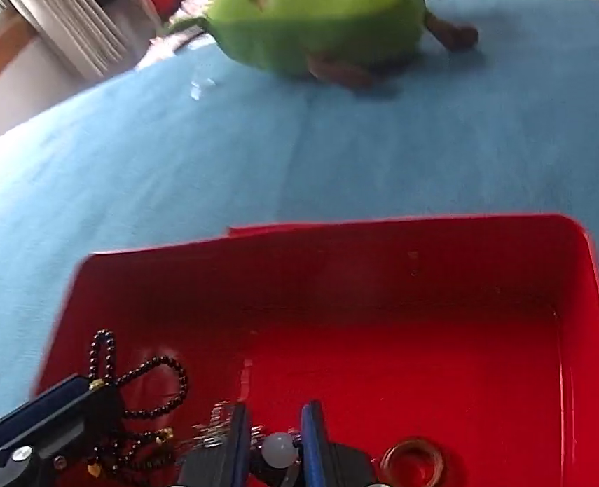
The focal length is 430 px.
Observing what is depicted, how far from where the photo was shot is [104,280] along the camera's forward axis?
221 millimetres

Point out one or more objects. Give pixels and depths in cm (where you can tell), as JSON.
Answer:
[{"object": "brown ring", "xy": [415, 462]}, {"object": "white bead", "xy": [279, 449], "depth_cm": 10.4}, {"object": "tray", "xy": [584, 317], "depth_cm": 13.9}]

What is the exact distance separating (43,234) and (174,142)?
0.535 ft

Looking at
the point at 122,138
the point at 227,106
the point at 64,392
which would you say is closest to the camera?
the point at 64,392

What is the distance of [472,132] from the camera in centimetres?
26.2

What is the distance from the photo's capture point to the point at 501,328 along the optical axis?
188mm

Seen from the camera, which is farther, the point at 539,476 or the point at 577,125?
the point at 577,125

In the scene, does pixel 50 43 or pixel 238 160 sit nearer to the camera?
pixel 238 160

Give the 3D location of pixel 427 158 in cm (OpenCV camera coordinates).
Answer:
(8.0, -5.5, 26.0)

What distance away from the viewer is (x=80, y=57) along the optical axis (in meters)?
1.569

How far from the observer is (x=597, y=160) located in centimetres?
21.9

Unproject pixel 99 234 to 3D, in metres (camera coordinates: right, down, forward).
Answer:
(-0.168, -0.011, 0.336)

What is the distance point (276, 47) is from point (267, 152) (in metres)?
0.090

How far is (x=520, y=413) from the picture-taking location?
6.43 inches

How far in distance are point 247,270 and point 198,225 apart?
0.104 metres

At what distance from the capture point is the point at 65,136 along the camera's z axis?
50.1 centimetres

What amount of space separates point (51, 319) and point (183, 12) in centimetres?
169.2

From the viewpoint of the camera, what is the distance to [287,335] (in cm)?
22.4
